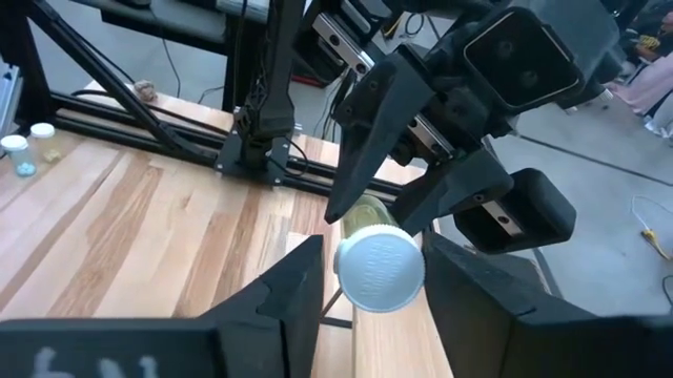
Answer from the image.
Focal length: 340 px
Q1. To move the view from the small medicine bottle at (15, 143) over to the white cap at (380, 264), should the camera pan left or right?
A) right B) left
A1. A) right

Q2. From the camera's view, which of left or right makes the statement 'the small medicine bottle at (15, 143) lies to the ___ of the white cap at (380, 264)' untrue?
A) left B) right
A2. B) right

